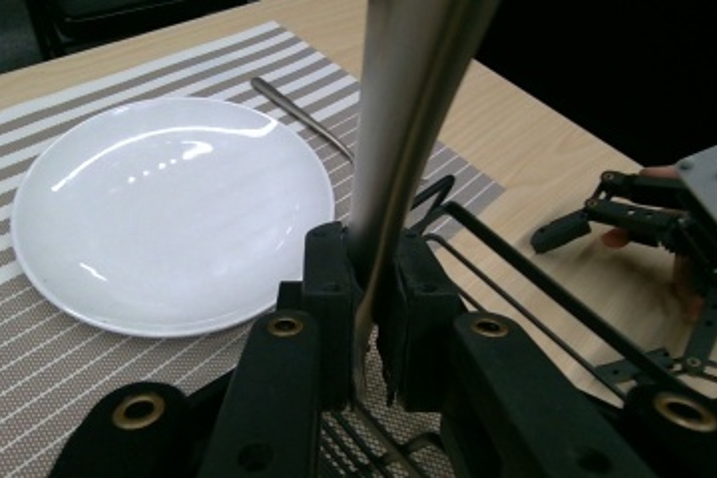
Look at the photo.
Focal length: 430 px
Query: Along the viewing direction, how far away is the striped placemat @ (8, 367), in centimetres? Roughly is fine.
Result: 23 cm
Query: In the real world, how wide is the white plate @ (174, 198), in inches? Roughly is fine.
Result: 8 in
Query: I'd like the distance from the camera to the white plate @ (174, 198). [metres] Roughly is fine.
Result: 0.30 m
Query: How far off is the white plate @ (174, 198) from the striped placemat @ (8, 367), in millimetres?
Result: 135 mm
